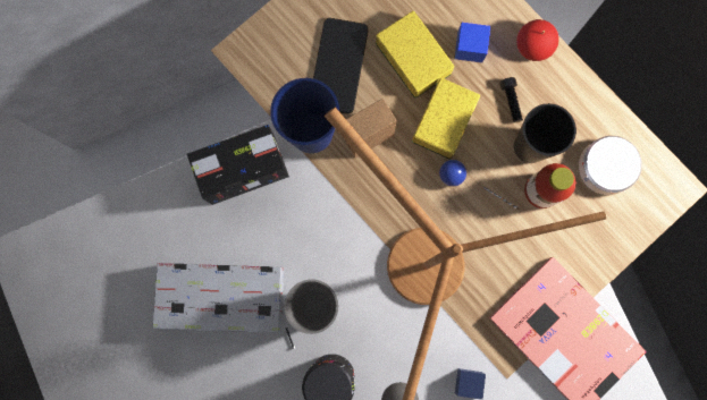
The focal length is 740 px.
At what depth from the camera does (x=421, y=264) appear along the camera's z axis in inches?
42.29

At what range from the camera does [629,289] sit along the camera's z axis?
1.76m

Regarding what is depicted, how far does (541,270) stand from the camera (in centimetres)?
106.4

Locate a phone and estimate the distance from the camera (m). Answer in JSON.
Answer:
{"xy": [342, 59], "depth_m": 1.123}

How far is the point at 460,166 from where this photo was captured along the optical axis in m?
1.07

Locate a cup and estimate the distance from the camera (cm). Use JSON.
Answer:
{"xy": [545, 133], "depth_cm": 109.2}

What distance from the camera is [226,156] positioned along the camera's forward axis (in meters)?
1.04

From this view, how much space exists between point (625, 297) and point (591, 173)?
0.80m

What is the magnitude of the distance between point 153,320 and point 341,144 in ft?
1.21

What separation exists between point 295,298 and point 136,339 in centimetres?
24.8

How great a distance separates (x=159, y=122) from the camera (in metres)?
1.83

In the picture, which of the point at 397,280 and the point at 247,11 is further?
the point at 247,11

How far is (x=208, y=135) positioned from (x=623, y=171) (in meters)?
1.07

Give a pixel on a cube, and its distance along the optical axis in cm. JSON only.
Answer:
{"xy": [470, 383], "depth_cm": 103.1}

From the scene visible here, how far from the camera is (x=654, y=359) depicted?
68.48 inches

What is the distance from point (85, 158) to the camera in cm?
181.8

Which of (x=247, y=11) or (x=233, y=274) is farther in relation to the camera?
(x=247, y=11)

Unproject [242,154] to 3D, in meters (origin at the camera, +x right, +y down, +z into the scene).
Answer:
(-0.156, -0.064, 1.038)

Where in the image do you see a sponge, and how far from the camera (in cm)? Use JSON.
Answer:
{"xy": [414, 53], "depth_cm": 109.4}

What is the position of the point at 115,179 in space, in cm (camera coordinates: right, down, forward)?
(-58.0, -5.0, 181.0)
